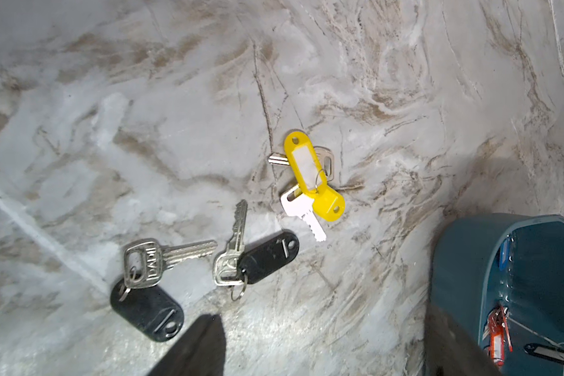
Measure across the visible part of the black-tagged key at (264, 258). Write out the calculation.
Real size ≈ 4.5 cm
Edge pixels: (241, 272), (298, 239)
Size in the image = √((298 - 241)² + (272 - 239)²) = 66 px
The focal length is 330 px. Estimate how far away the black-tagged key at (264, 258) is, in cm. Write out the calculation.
Distance from the camera = focal length · real size / size in the image = 330 · 4.5 / 66 = 22.5 cm
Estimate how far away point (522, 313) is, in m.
0.388
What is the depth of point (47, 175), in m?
0.171
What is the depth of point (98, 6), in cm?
17.8
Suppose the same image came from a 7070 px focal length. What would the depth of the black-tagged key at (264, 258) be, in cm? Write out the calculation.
Distance from the camera = focal length · real size / size in the image = 7070 · 4.5 / 66 = 482.0 cm
